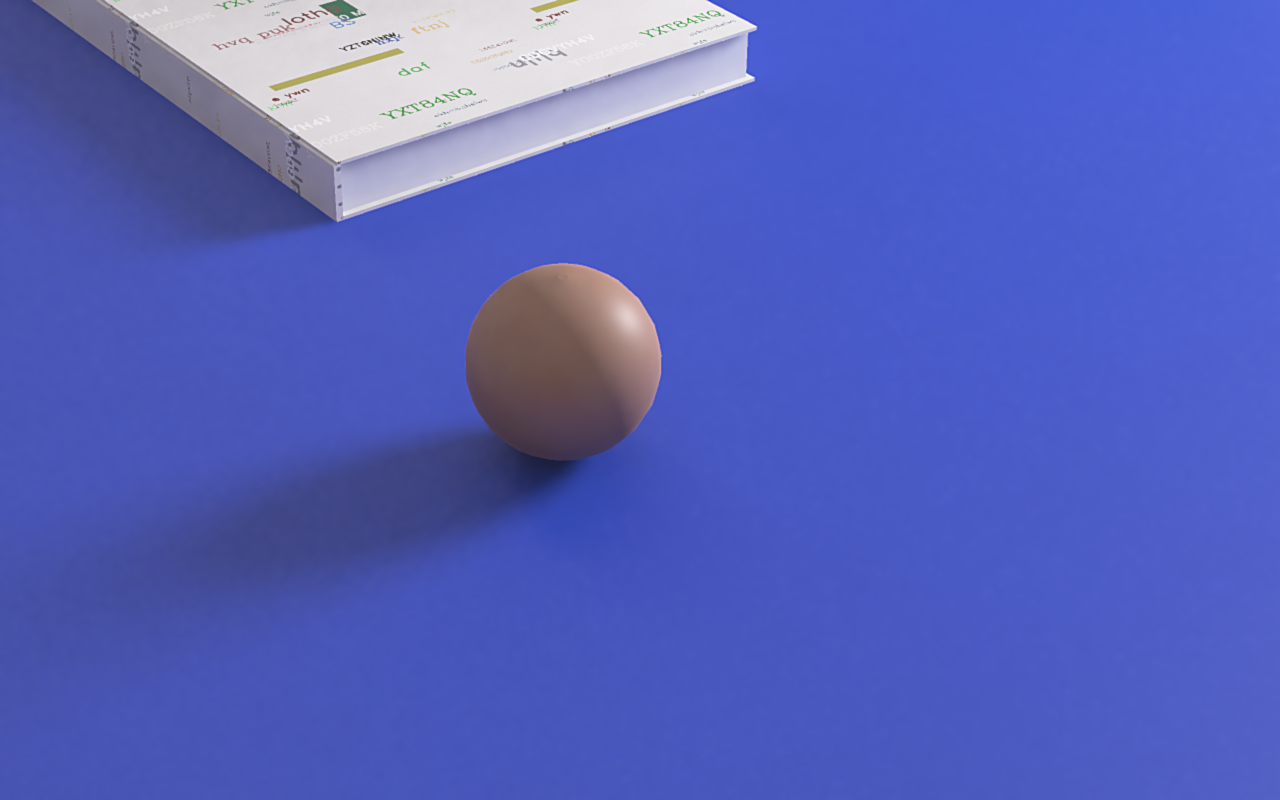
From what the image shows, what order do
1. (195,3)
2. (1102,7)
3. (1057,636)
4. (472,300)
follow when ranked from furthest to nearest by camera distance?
(1102,7)
(195,3)
(472,300)
(1057,636)

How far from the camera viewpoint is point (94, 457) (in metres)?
0.536

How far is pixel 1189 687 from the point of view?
18.76 inches

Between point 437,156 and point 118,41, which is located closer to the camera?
point 437,156

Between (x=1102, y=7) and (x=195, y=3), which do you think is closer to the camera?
(x=195, y=3)

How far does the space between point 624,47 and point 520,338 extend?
18.7cm

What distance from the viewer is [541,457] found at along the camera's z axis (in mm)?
528

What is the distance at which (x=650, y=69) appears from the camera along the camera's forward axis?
676 millimetres

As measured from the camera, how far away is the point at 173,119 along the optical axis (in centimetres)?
67.5

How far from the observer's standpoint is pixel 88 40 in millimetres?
716

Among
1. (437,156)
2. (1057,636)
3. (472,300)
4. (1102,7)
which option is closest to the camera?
(1057,636)

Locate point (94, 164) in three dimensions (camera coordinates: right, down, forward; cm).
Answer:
(-14.6, -6.3, 65.2)

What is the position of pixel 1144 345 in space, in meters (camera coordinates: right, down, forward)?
(0.120, -0.013, 0.583)

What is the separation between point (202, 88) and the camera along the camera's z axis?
2.181 feet

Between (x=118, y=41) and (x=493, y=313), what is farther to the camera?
(x=118, y=41)

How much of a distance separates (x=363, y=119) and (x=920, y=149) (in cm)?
15.2

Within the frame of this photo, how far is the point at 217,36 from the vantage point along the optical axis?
68.0 cm

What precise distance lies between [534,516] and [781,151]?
0.596 feet

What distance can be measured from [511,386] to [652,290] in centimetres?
9.5

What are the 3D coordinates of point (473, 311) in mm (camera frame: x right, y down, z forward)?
(-40, -21, 591)

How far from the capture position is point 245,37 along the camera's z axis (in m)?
0.680

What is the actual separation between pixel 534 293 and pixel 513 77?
0.521ft

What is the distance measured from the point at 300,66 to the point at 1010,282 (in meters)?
0.203
